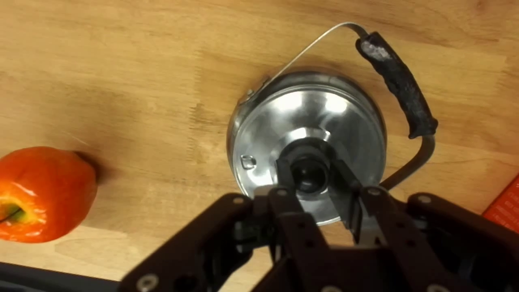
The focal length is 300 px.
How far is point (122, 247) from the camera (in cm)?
32.6
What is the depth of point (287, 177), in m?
0.144
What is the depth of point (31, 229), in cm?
22.2
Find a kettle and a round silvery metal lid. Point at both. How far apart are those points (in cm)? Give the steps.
Kettle: at (307, 122), depth: about 18.5 cm
Round silvery metal lid: at (314, 106), depth: about 18.3 cm
Offset across the image: about 1.1 cm
Depth offset = 18.5 - 18.3 = 0.2 cm
Distance = sqrt(offset across the image^2 + depth offset^2) = sqrt(1.1^2 + 0.2^2) = 1.1 cm
